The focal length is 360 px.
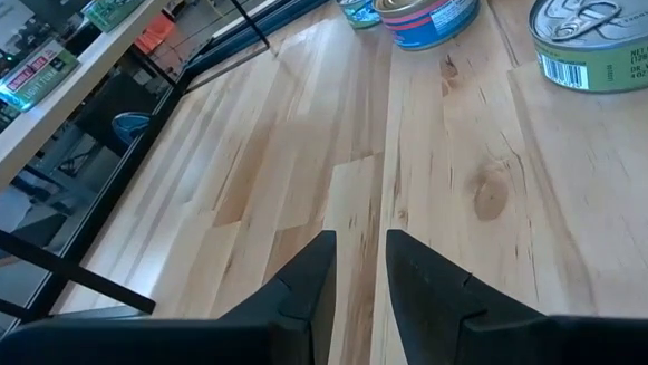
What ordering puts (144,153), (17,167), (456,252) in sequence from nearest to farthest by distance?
(456,252) → (17,167) → (144,153)

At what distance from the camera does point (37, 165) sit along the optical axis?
115.01 inches

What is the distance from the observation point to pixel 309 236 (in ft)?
0.821

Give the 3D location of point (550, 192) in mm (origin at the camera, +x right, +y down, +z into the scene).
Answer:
(111, 5, 174)

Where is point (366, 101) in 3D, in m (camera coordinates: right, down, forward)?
(0.037, -0.070, 0.313)

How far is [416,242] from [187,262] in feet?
0.873

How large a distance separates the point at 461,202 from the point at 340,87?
7.67 inches

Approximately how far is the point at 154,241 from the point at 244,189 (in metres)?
0.120

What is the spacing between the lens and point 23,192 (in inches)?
128.84

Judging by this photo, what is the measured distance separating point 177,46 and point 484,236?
509.0 cm

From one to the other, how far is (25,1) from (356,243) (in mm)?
4523

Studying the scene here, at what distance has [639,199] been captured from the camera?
0.150m

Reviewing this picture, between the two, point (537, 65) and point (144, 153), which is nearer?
point (537, 65)

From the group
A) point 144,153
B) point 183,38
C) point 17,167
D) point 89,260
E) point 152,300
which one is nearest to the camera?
point 17,167

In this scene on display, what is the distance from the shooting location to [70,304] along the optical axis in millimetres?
390

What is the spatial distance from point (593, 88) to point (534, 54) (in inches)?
2.35

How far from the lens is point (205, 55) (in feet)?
2.134

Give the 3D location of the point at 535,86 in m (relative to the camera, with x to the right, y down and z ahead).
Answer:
(0.131, -0.059, 0.219)

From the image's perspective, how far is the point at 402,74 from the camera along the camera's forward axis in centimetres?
30.8

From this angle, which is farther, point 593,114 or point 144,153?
point 144,153

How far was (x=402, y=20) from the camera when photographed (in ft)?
0.981

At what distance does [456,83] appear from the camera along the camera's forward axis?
26.1cm

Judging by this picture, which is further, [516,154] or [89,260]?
[89,260]
